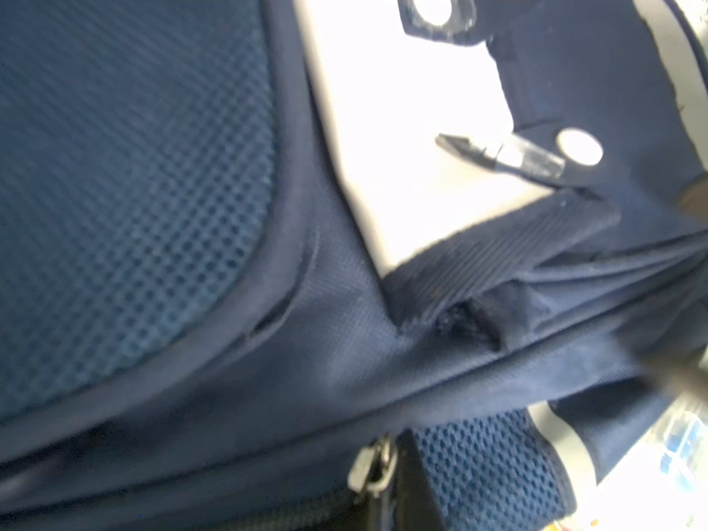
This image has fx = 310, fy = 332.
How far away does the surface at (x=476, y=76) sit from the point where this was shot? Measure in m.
I'd estimate 0.098 m.

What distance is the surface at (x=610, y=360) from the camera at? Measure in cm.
It's 9.2 cm away.

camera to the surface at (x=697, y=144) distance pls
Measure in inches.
It's 4.9 in away.

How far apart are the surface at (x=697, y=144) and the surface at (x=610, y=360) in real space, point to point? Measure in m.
I get 0.112 m.

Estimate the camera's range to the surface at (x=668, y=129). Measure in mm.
I'd say 121 mm.

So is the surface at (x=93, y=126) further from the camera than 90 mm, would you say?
no

